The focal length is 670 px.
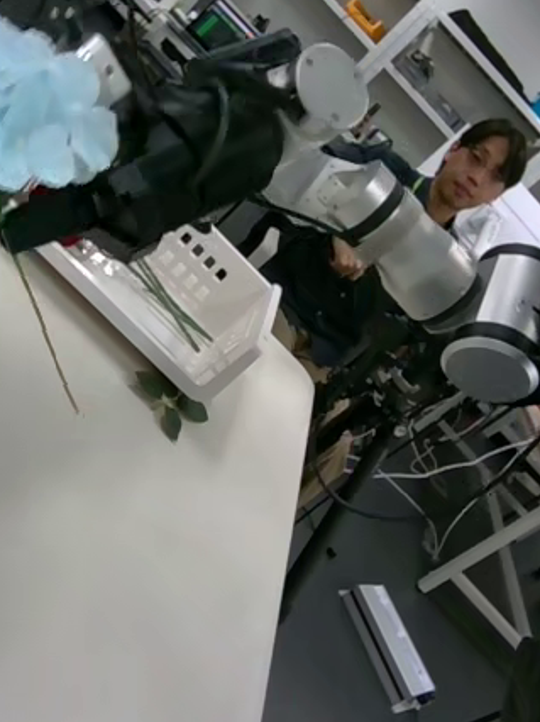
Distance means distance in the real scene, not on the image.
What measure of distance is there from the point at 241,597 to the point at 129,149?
44.5cm

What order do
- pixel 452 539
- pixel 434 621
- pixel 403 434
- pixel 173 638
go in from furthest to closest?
1. pixel 452 539
2. pixel 434 621
3. pixel 403 434
4. pixel 173 638

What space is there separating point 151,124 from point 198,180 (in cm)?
4.8

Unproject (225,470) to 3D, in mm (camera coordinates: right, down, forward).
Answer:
(-53, 129, 792)

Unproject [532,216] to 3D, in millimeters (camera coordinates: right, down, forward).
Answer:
(987, -551, 2566)

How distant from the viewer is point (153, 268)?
38.55 inches

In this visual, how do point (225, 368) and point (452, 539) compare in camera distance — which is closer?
point (225, 368)

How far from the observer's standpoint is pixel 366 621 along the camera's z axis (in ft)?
7.41

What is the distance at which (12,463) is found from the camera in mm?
537

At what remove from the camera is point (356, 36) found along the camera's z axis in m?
5.29

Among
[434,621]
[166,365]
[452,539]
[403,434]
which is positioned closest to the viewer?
[166,365]

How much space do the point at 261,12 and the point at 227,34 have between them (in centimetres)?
256.7

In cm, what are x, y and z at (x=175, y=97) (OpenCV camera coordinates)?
(-6.5, -18.1, 44.3)

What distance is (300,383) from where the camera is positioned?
1169 millimetres

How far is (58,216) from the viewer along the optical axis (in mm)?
415

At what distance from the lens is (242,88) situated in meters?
0.46

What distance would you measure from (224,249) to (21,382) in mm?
449

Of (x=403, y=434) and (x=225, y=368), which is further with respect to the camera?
(x=403, y=434)

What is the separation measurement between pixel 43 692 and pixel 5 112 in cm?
36.1

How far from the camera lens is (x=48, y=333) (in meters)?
0.69

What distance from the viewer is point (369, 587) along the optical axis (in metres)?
2.35

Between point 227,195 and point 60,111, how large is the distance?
6.22 inches

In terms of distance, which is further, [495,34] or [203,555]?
[495,34]
